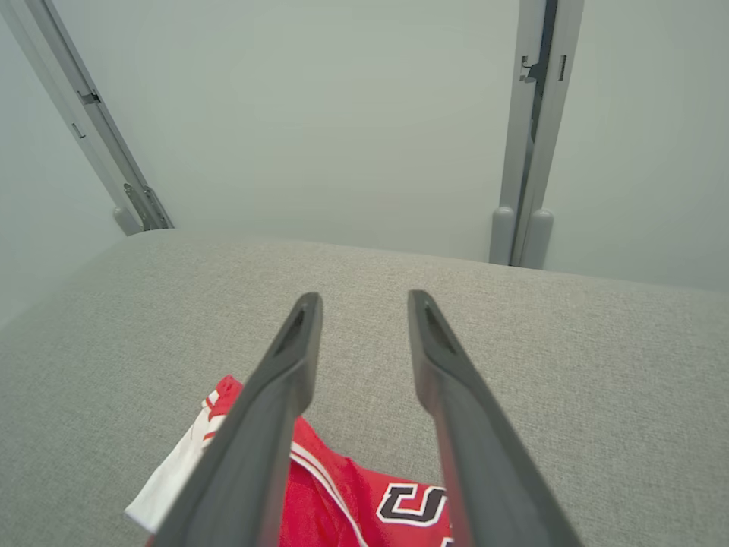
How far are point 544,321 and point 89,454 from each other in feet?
1.395

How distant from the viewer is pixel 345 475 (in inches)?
9.83

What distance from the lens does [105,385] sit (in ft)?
1.185

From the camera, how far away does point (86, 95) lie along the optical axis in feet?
2.914

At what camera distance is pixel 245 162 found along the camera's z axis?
2.918 ft

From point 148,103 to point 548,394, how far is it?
1009mm

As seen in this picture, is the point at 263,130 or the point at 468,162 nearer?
the point at 468,162

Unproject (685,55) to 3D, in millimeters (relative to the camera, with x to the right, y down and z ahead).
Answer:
(430, -293, 493)

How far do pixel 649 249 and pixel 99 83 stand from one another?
4.114 feet

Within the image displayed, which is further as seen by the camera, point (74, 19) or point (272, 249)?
point (74, 19)

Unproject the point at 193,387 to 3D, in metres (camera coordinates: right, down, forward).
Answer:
(-0.160, 0.107, 0.344)

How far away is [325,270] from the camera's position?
458mm

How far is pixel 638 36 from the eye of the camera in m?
0.500

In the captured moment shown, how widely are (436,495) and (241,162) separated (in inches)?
33.51

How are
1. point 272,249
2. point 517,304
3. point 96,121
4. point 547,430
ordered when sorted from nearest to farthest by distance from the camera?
point 547,430 → point 517,304 → point 272,249 → point 96,121

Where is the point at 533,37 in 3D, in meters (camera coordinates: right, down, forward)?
(0.248, -0.346, 0.546)

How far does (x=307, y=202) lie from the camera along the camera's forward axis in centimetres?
90.4

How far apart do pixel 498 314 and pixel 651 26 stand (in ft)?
1.513

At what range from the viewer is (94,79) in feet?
2.856

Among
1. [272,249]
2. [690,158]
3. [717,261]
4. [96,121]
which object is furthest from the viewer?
[96,121]

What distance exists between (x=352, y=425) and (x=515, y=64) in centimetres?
57.6

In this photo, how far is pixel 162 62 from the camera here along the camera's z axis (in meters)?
0.779

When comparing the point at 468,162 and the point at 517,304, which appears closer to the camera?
the point at 517,304
